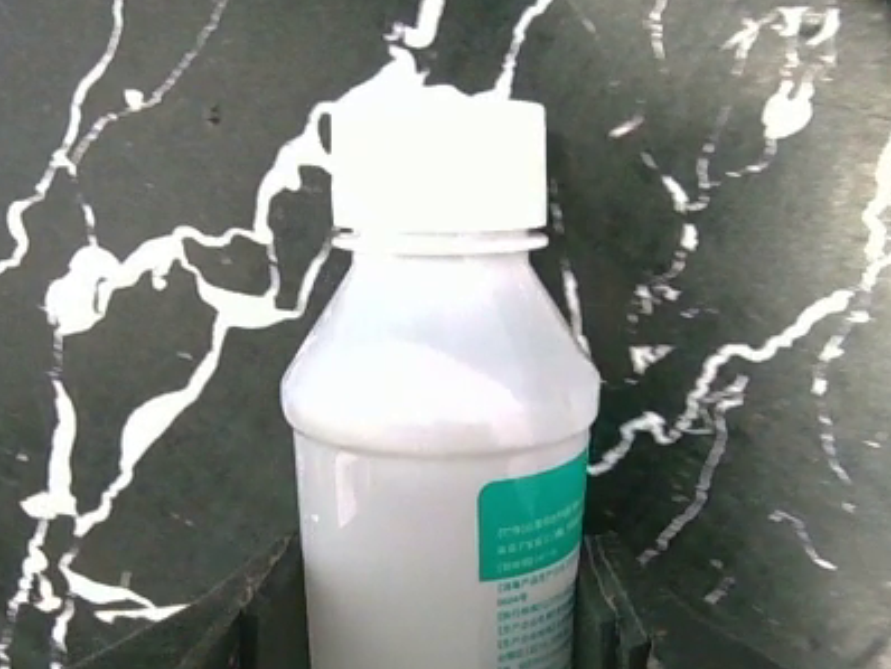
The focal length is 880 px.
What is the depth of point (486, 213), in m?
0.109
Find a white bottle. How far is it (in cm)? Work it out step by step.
Position in the image: (439, 388)
Endpoints: (296, 446), (584, 467)
Apparent size = sqrt((584 - 296)^2 + (467 - 446)^2) = 289 px
True size: about 3.9 cm
Depth = focal length * true size / apparent size = 880 * 3.9 / 289 = 11.9 cm
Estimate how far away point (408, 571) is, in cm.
11.4
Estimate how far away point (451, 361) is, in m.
0.109
